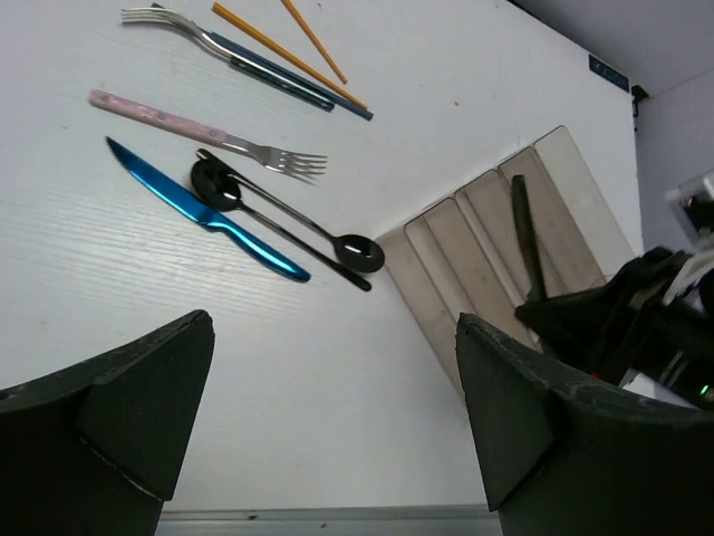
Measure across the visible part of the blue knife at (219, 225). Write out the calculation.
Actual size ≈ 20.0 cm
Endpoints: (114, 154), (302, 282)
Size in the image = sqrt((302 - 114)^2 + (282 - 154)^2) = 227 px
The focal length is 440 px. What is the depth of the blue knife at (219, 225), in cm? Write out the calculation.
Distance from the camera = focal length * actual size / size in the image = 440 * 20.0 / 227 = 38.8 cm
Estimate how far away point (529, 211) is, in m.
0.562
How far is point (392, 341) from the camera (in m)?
0.463
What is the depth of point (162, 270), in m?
0.376
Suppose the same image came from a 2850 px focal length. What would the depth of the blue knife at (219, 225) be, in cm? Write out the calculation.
Distance from the camera = focal length * actual size / size in the image = 2850 * 20.0 / 227 = 251.1 cm
